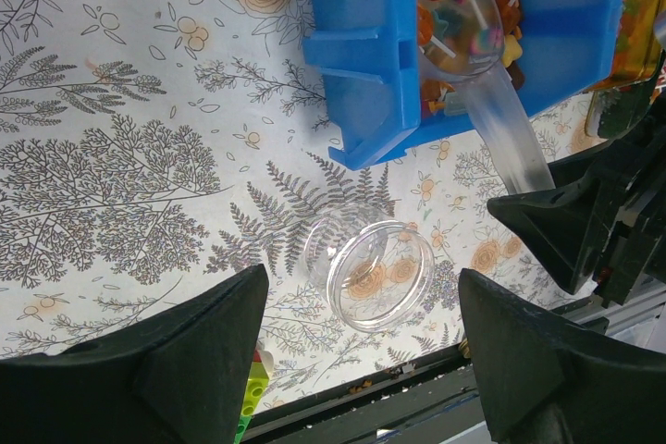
### What is the distance that the fingertips are from the blue rectangular plastic bin at pixel (360, 45)? A rough figure will do.
0.11 m from the fingertips.

